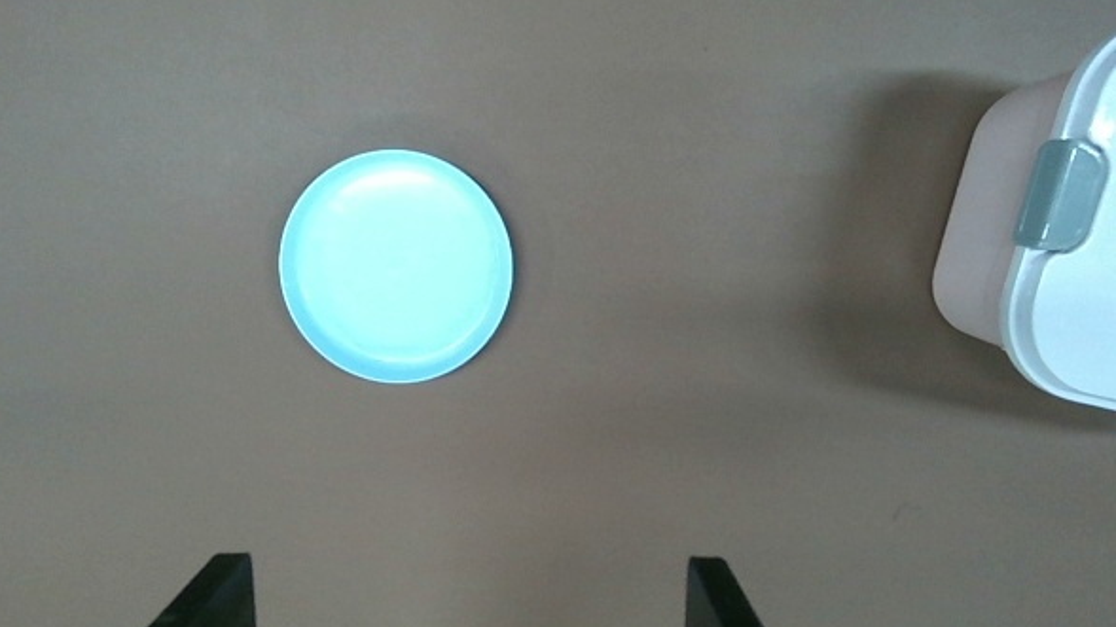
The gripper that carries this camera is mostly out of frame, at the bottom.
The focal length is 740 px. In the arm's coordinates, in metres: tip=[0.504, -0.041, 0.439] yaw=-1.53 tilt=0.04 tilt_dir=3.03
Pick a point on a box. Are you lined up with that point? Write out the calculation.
Box: pixel (1041, 237)
Where the gripper would land: (506, 328)
Error right in the picture ≈ 0.325 m
Error up in the picture ≈ 0.069 m
Picture right, in the arm's axes = (cos(yaw), sin(yaw)) = (cos(-1.53), sin(-1.53)) = (0.041, -0.999)
Picture up, in the arm's axes = (-sin(yaw), cos(yaw)) = (0.999, 0.041)
Move = error right · picture right + error up · picture up = 0.325 · (0.041, -0.999) + 0.069 · (0.999, 0.041) = (0.082, -0.322) m
New position = tip + move = (0.504, -0.041) + (0.082, -0.322) = (0.586, -0.363) m
Distance to move = √(0.082² + (-0.322)²) = 0.332 m
Lined up (within 0.02 m)? 0.332 ≥ 0.02, so no
